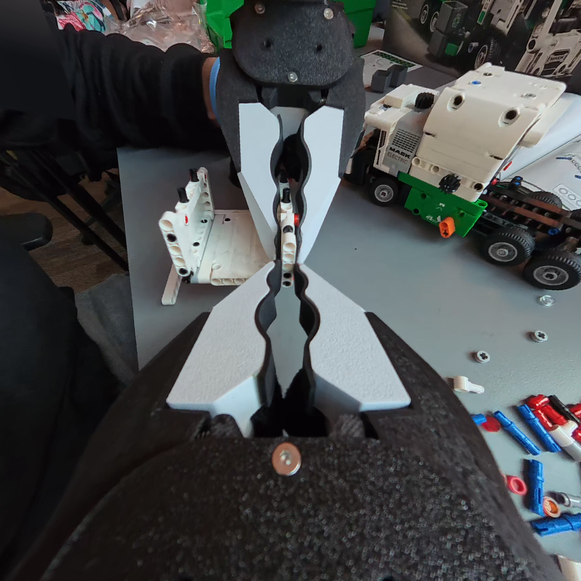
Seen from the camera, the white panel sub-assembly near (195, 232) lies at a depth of 17.2cm.
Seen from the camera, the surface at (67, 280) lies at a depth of 118.2cm.
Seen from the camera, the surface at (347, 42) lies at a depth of 14.5cm.
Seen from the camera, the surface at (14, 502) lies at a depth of 18.7cm.
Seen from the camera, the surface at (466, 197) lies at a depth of 18.1cm.
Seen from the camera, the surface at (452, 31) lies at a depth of 36.1cm.
